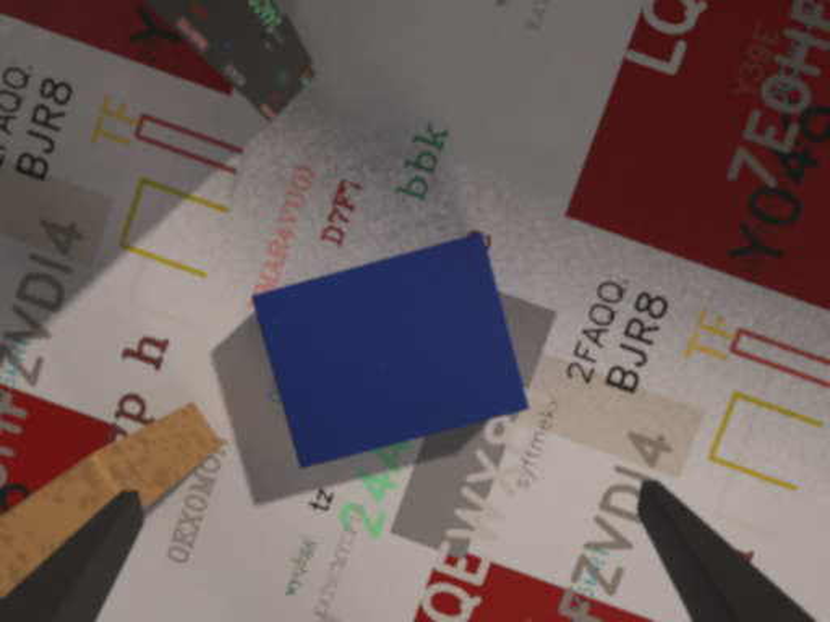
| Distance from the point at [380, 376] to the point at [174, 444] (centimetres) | 5.6 |
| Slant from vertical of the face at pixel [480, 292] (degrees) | 90 |
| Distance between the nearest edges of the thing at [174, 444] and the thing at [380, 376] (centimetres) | 2.7 |
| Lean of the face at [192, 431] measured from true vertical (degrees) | 0 |
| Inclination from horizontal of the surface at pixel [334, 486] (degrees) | 0 |
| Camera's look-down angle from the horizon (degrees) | 86 |
